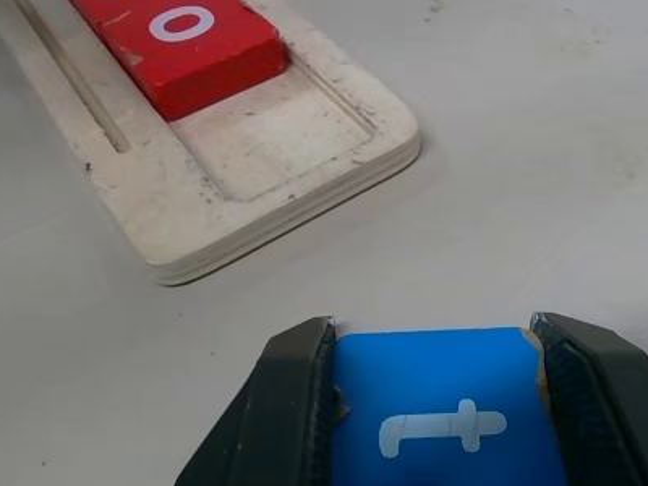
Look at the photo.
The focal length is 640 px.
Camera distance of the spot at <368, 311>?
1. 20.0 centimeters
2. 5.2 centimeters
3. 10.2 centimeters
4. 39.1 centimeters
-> 3. 10.2 centimeters
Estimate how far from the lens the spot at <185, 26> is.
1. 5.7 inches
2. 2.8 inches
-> 1. 5.7 inches
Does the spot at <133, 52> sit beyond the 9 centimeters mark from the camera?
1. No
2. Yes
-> 2. Yes
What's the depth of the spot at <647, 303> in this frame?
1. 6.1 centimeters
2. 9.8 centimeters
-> 2. 9.8 centimeters
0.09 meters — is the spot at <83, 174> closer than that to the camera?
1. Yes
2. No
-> 2. No
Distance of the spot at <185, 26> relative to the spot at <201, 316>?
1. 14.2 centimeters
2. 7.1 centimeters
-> 2. 7.1 centimeters
